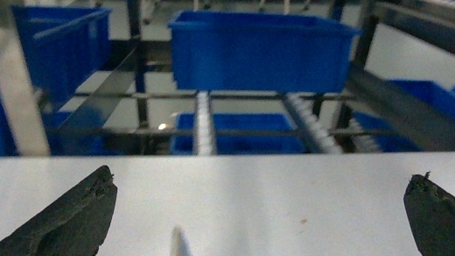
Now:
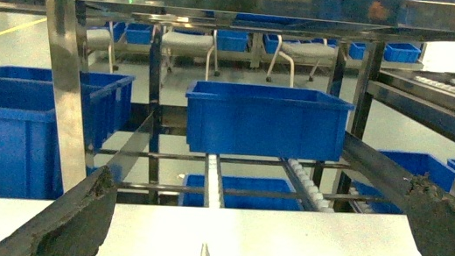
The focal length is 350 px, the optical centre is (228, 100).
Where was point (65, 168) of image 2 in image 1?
[14, 120]
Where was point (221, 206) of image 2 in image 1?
[213, 151]
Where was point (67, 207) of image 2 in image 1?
on the gripper
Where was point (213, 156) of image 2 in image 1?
[204, 93]
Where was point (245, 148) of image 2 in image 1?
[238, 84]
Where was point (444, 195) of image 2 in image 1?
on the gripper
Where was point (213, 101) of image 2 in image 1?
[200, 31]
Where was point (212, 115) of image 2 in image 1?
[199, 48]
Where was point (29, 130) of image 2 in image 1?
out of view
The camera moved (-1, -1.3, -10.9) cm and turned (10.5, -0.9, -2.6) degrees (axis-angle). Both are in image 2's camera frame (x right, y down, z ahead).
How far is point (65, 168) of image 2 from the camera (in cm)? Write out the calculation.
Match in image 1: (14, 120)
Lens distortion: small
Without the rotation = (14, 120) rotated by (-10.5, 0.9, 2.6) degrees = (14, 175)
Parallax in x = 14 - 65 = -51 px
Pixels from centre = 14 - 228 = -214 px
Depth = (focal length * move right - pixels from centre * move ahead) / parallax = (350 * (-1) - (-214) * (-10.9)) / (-51) = (-350 - 2332.6) / (-51) = -2682.6 / (-51) = 52.6 cm
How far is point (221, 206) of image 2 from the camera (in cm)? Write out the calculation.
Match in image 1: (213, 151)
Lens distortion: small
Without the rotation = (213, 151) rotated by (-10.5, 0.9, 2.6) degrees = (214, 218)
Parallax in y = 218 - 206 = 12 px
Pixels from centre = 218 - 100 = 118 px
Depth = (focal length * move down - pixels from centre * move ahead) / parallax = (350 * (-1.3) - 118 * (-10.9)) / 12 = (-455 - (-1286.2)) / 12 = 831.2 / 12 = 69.3 cm
